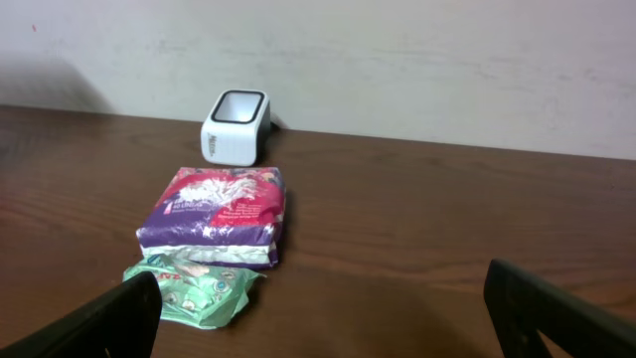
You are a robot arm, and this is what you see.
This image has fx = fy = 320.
Tell me how far into the scene the green packet at pixel (204, 289) sits, measured from the camera. Give it in cm. Digits only.
=> 25.4
what's the side-to-side gap from the fingers to the green packet at pixel (204, 289)
Give it in cm. Digits only. Positive means right.
=> -8.8
